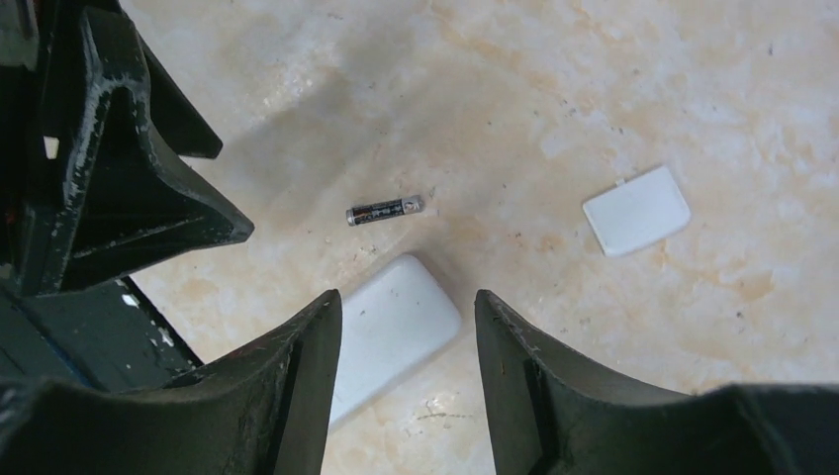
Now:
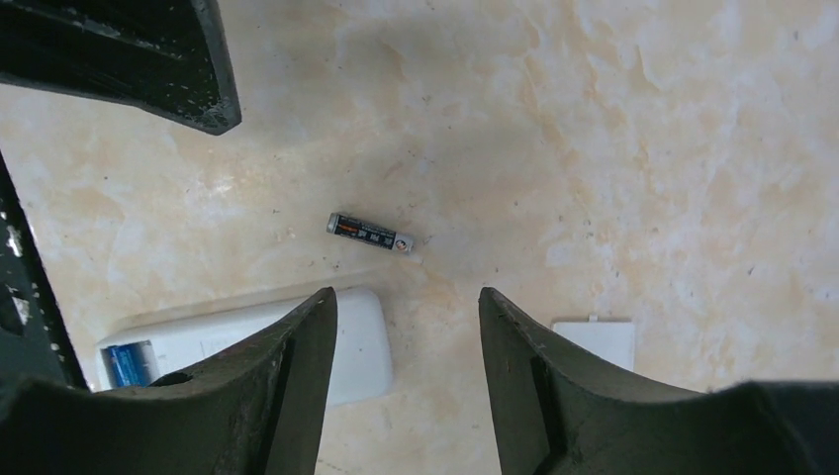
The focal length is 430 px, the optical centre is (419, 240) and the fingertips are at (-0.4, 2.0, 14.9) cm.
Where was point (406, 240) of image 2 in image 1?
[412, 200]
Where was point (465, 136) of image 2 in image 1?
[416, 94]
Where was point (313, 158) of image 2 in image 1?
[314, 177]
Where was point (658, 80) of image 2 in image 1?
out of view
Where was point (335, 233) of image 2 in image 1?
[357, 223]
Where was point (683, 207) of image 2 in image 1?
[652, 36]
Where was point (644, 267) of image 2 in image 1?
[646, 110]
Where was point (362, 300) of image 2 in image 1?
[402, 266]
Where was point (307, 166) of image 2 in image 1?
[313, 186]
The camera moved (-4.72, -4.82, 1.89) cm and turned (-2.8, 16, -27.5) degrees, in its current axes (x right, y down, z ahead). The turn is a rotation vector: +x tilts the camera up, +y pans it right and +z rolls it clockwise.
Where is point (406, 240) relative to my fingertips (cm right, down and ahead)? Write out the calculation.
Match in image 1: (412, 200)
Lens distortion: small
Corrected for the turn = (412, 200) rotated by (2.8, -16, 27.5) degrees = (318, 150)
Disparity in y = 150 - 240 = -90 px
Pixels from centre = 150 - 240 = -90 px
Depth = (focal length * move down - pixels from centre * move ahead) / disparity = (430 * (-4.82) - (-90) * 1.89) / (-90) = (-2072.6 - (-170.1)) / (-90) = -1902.5 / (-90) = 21.1 cm
Right of the camera = (x - centre x) * depth / focal length = (406 - 419) * 21.1 / 430 = -0.6 cm
Down from the camera = (y - centre y) * depth / focal length = (240 - 240) * 21.1 / 430 = 0.0 cm
From the fingertips = (right, down, depth) - fingertips = (-0.6, 0.0, 21.1) - (-0.4, 2.0, 14.9) = (-0.2, -2.0, 6.2) cm
Between the fingers? no
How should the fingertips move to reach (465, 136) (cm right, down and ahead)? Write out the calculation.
Match in image 1: (416, 94)
Lens distortion: small
Corrected for the turn = (416, 94) rotated by (2.8, -16, 27.5) degrees = (373, 55)
Disparity in x = 373 - 465 = -92 px
Pixels from centre = 373 - 419 = -46 px
Depth = (focal length * move right - pixels from centre * move ahead) / disparity = (430 * (-4.72) - (-46) * 1.89) / (-92) = (-2029.6 - (-86.94)) / (-92) = -1942.66 / (-92) = 21.1 cm
Right of the camera = (x - centre x) * depth / focal length = (465 - 419) * 21.1 / 430 = 2.3 cm
Down from the camera = (y - centre y) * depth / focal length = (136 - 240) * 21.1 / 430 = -5.1 cm
From the fingertips = (right, down, depth) - fingertips = (2.3, -5.1, 21.1) - (-0.4, 2.0, 14.9) = (2.7, -7.1, 6.2) cm
Between the fingers? no
